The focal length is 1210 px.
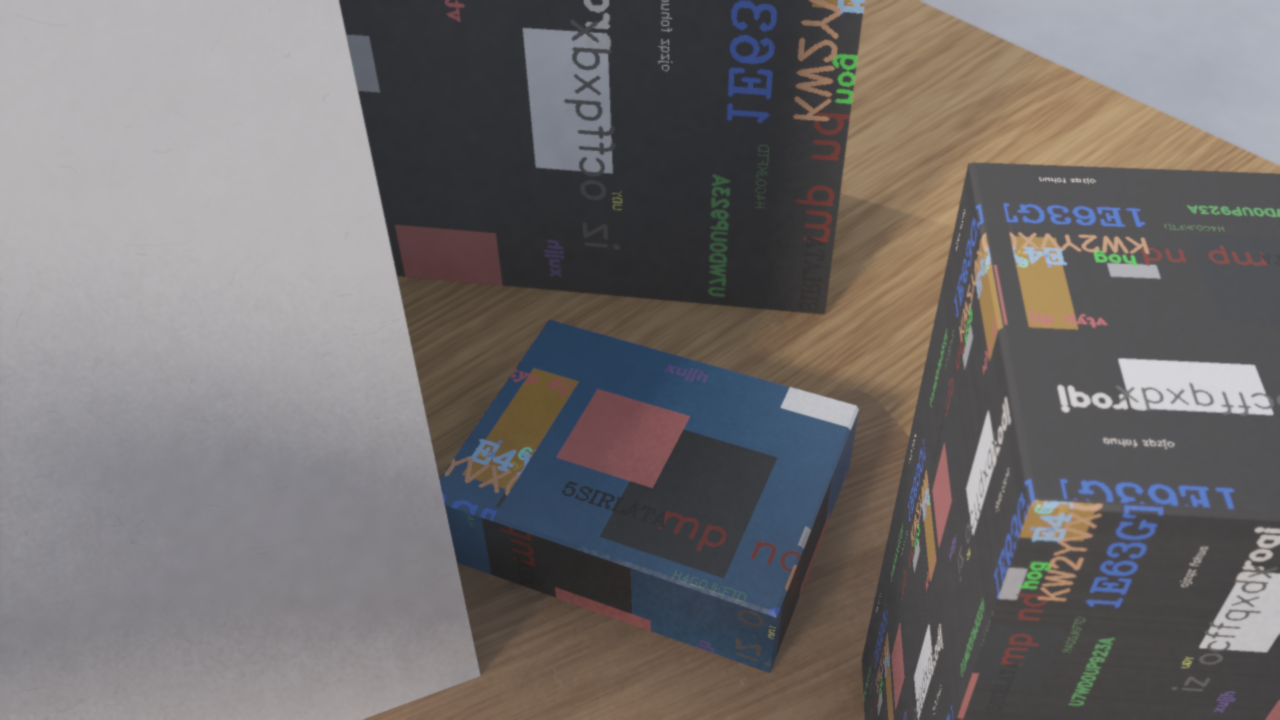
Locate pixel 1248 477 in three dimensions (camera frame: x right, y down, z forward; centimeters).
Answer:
(7.2, 1.4, 14.3)

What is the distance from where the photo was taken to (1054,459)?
145 mm

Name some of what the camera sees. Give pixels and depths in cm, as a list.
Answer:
- box [651,489]: 29.9 cm

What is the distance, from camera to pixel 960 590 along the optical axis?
7.04 inches

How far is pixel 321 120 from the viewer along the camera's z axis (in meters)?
0.177

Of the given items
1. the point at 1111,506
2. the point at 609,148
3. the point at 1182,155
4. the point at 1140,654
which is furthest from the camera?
the point at 1182,155

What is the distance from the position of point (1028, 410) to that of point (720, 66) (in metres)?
0.194

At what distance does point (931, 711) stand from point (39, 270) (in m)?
0.154

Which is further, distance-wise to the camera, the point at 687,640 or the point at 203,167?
the point at 687,640

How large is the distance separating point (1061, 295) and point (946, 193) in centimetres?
26.8

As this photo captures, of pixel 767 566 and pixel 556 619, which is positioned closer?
pixel 767 566

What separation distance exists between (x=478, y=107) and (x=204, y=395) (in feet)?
0.539

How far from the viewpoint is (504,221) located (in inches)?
14.69

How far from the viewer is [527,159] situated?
0.355m

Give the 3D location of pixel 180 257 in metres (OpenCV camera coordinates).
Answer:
(-0.070, -0.016, 0.183)

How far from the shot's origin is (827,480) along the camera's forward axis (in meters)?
0.300

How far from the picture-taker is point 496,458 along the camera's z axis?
1.007ft

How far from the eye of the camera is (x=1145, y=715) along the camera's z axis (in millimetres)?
172
